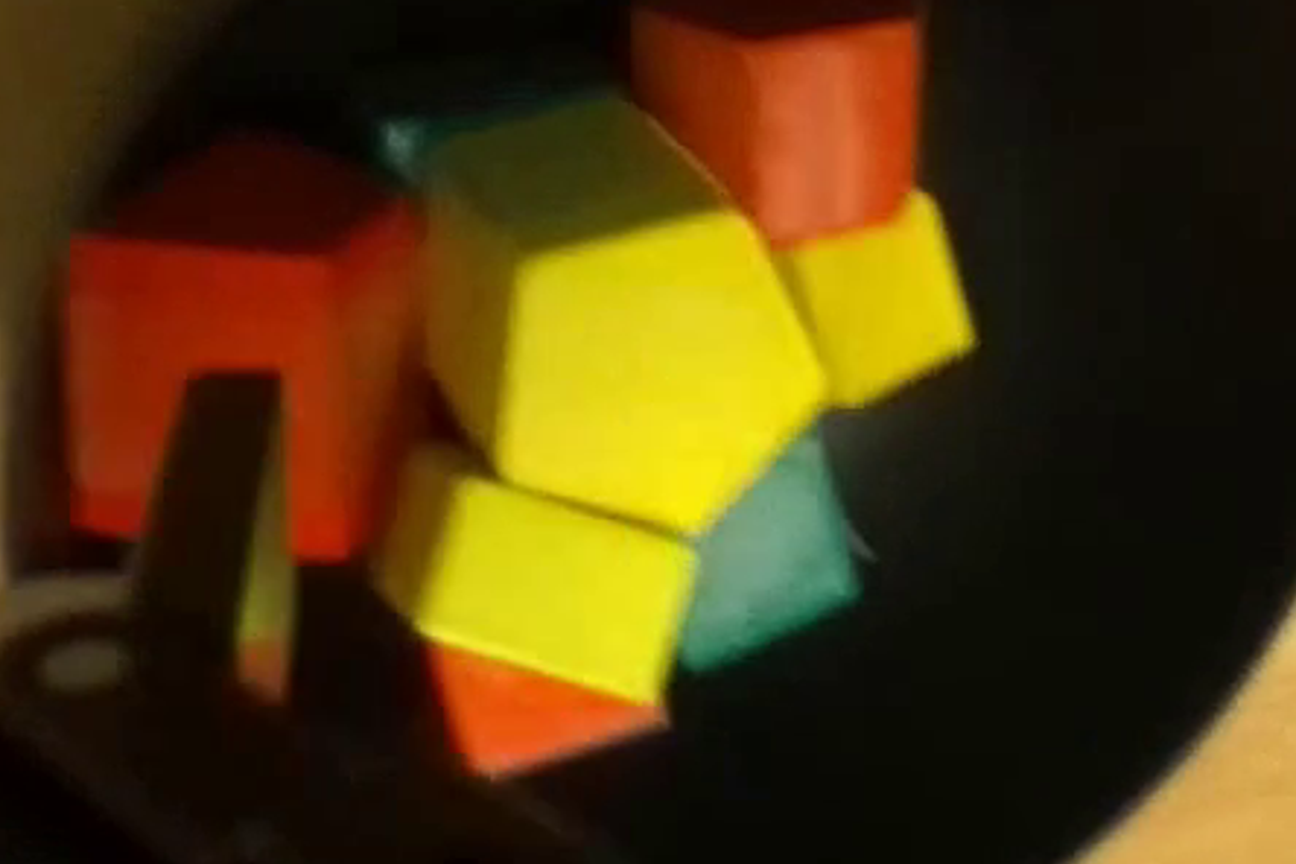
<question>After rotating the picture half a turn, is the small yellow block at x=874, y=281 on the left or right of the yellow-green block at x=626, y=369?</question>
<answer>Left.</answer>
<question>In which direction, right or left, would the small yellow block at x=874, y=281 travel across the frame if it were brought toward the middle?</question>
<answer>Left.</answer>
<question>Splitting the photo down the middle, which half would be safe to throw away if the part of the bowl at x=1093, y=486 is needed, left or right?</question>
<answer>Left.</answer>
